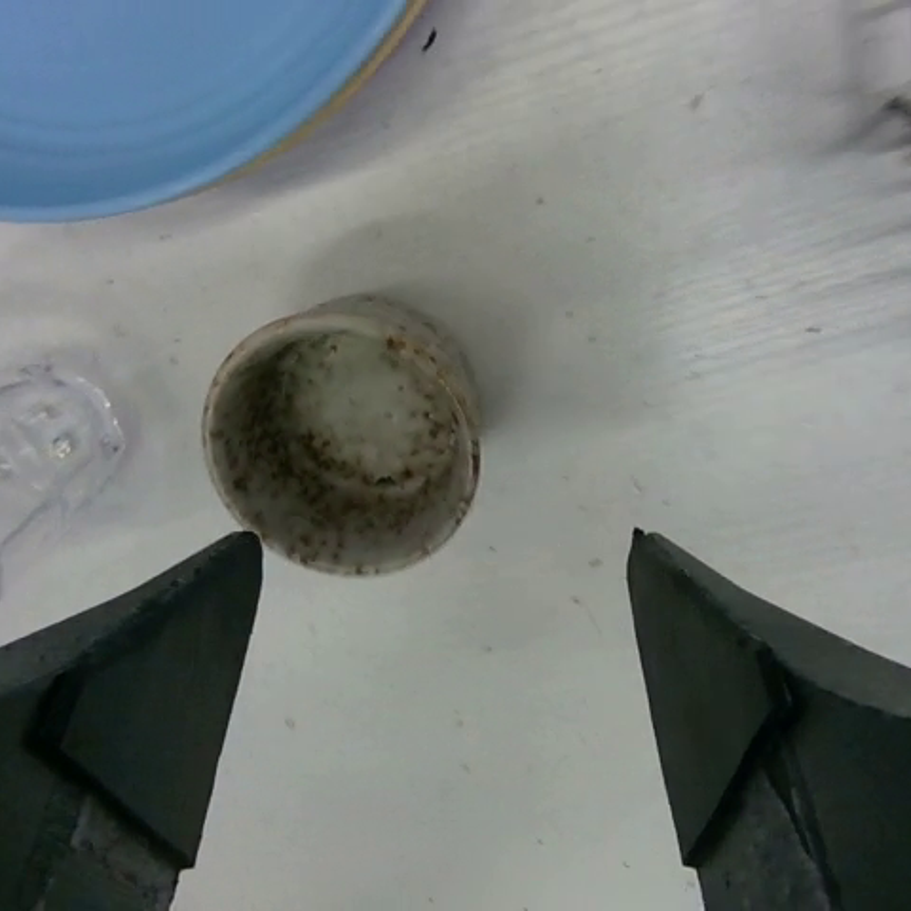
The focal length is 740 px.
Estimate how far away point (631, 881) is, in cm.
29.5
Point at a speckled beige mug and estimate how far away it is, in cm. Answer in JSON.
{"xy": [342, 412], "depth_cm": 21.8}
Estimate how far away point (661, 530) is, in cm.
22.8
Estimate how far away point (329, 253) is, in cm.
20.4
